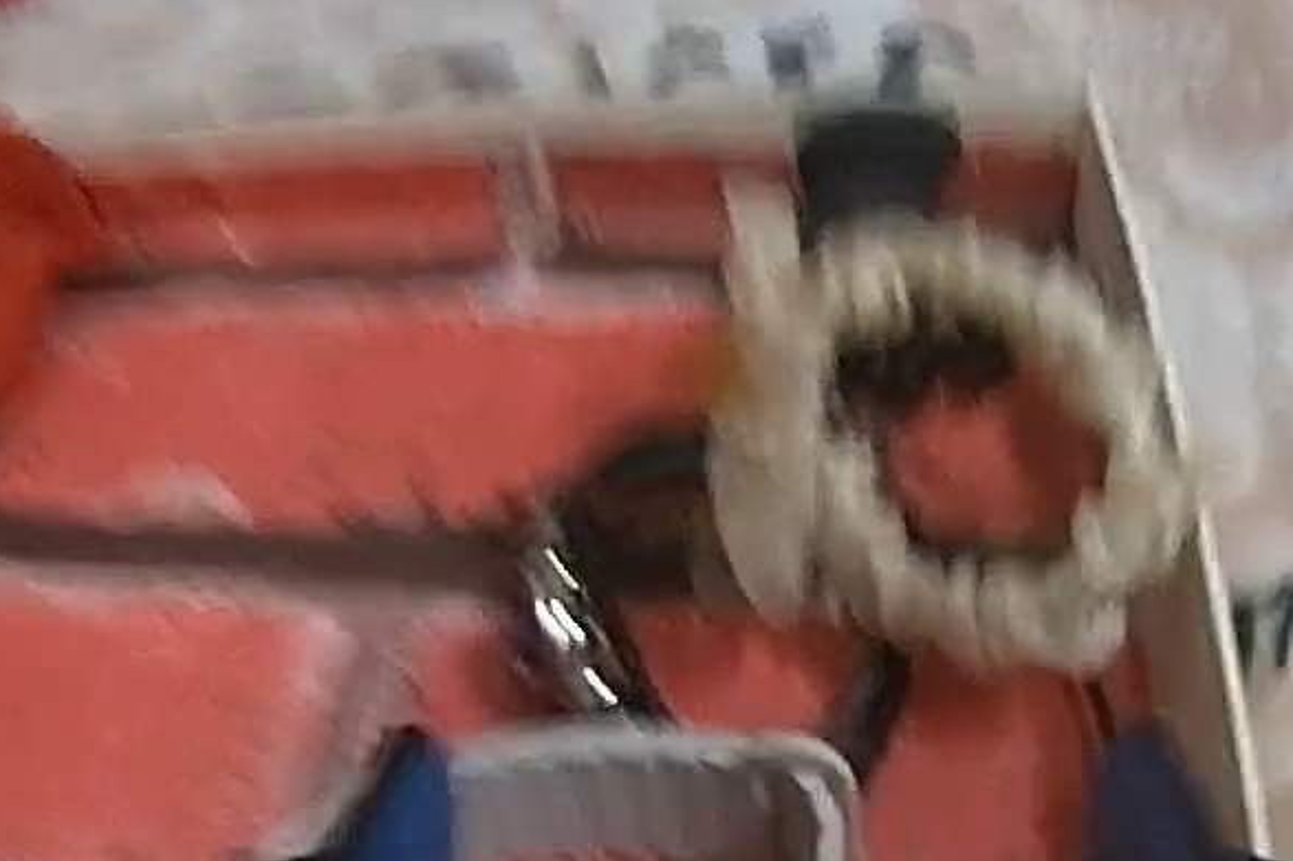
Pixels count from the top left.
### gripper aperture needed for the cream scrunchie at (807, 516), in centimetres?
Approximately 6.5 cm.

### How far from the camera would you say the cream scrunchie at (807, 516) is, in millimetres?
It's 185 mm away.

